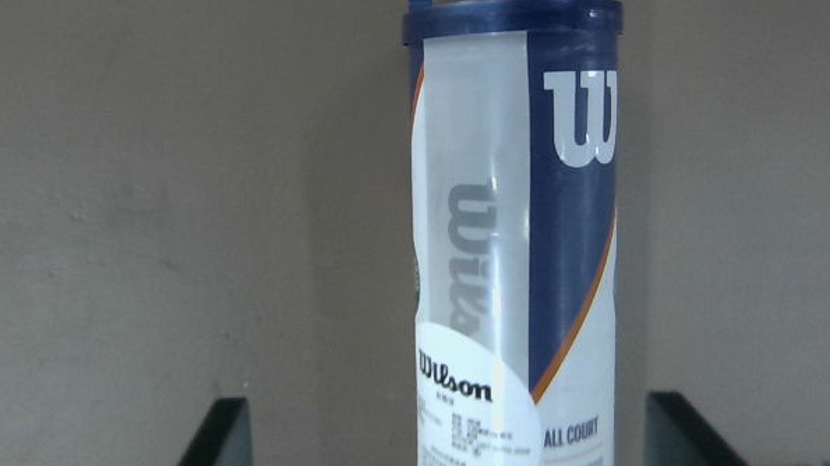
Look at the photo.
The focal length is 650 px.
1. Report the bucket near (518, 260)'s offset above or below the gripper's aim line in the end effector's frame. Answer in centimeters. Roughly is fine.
The up/down offset of the bucket near (518, 260) from the tool axis, in the gripper's frame, is 3cm up.
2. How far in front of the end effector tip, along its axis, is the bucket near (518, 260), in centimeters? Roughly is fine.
Projected onto the approach axis, the distance from the fingertips to the bucket near (518, 260) comes to 5cm.
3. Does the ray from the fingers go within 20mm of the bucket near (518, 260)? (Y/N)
N
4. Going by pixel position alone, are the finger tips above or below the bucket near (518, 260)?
The finger tips appear below the bucket near (518, 260) in the image.
